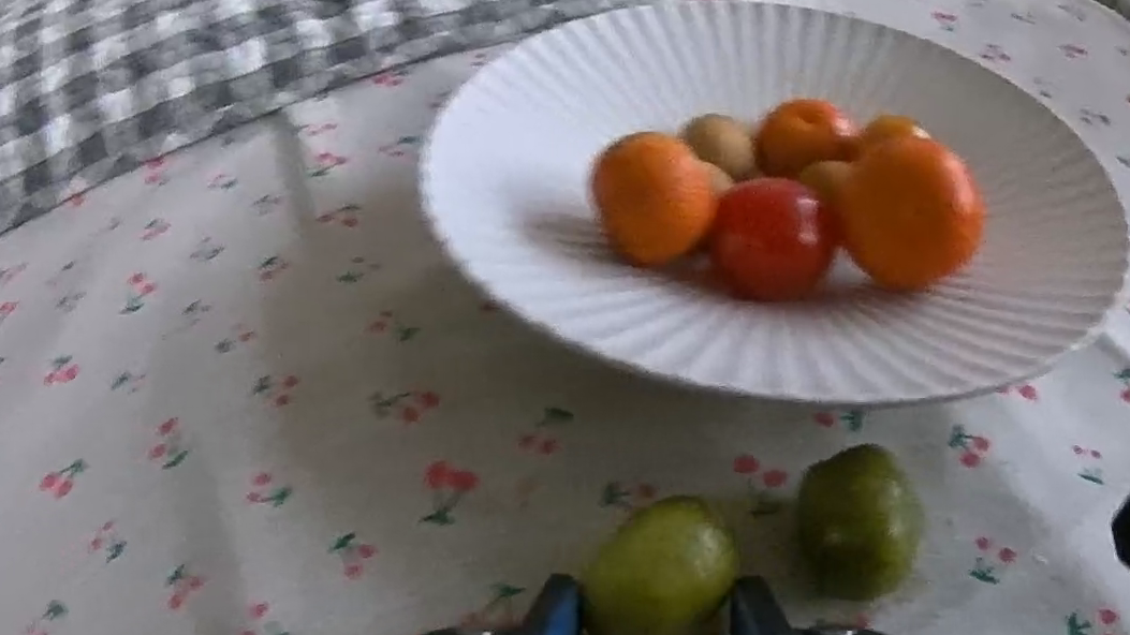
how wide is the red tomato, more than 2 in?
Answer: nope
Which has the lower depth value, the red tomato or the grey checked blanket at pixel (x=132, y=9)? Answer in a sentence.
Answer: The closer one is the red tomato.
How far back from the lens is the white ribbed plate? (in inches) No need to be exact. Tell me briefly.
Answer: Roughly 7 in from the viewpoint.
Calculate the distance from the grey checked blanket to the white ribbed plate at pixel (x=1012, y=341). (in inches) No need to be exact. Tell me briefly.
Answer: Around 15 in.
